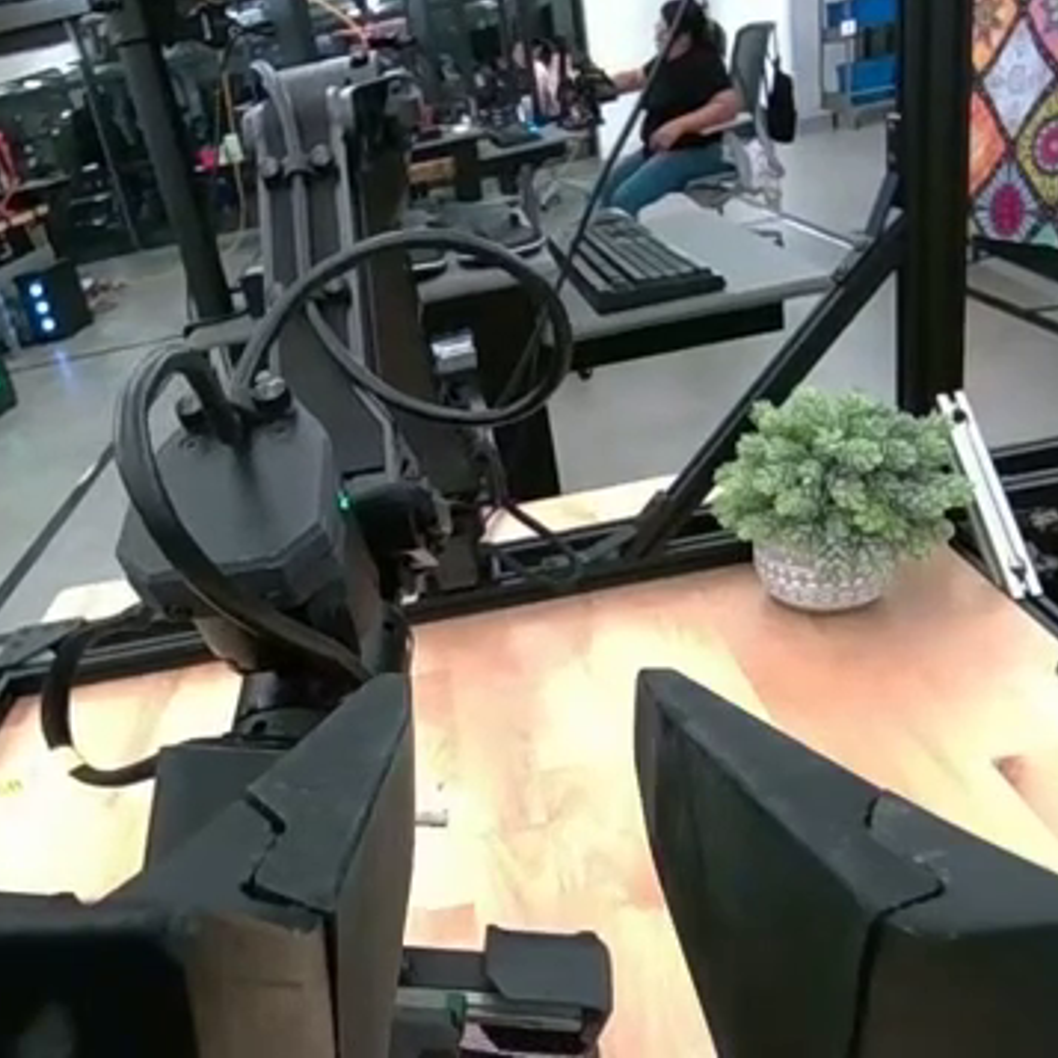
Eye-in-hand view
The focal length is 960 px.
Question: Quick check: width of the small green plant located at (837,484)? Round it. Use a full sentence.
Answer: From the image, the width of the small green plant located at (837,484) is estimated at 13cm.

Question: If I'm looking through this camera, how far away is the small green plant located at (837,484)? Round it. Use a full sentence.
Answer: The z-distance from the camera to the small green plant located at (837,484) is 59cm.

